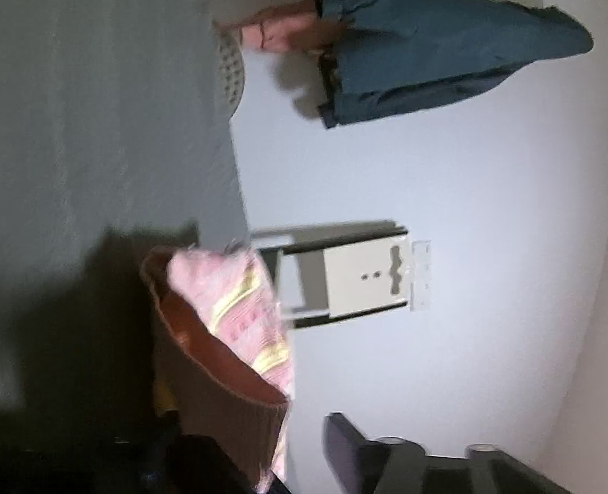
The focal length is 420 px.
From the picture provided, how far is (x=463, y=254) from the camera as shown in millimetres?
1738

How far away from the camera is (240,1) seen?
1.223 m

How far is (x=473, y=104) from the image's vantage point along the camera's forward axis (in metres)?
1.475

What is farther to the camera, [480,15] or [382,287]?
[382,287]

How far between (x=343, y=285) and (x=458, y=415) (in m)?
1.134

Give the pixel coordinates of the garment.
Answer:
(223, 341)

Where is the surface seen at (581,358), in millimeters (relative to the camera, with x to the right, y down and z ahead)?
(1715, 582, 2121)

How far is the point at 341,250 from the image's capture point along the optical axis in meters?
1.605

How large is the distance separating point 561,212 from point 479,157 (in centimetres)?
53.0

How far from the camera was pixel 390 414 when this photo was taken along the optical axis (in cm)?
206.8

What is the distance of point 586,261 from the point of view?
1813 millimetres

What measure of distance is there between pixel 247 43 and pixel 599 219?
176.6cm

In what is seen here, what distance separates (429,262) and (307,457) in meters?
1.298

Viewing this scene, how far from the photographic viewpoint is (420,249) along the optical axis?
5.625 feet

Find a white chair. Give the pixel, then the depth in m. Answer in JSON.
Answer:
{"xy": [364, 279], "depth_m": 1.675}

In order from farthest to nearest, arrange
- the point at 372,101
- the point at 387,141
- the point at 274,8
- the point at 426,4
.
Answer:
the point at 387,141 > the point at 372,101 > the point at 274,8 > the point at 426,4

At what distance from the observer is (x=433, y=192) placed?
63.77 inches

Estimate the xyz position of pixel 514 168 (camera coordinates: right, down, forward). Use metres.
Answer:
(0.873, -0.355, 1.589)

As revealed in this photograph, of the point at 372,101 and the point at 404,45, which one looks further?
the point at 372,101
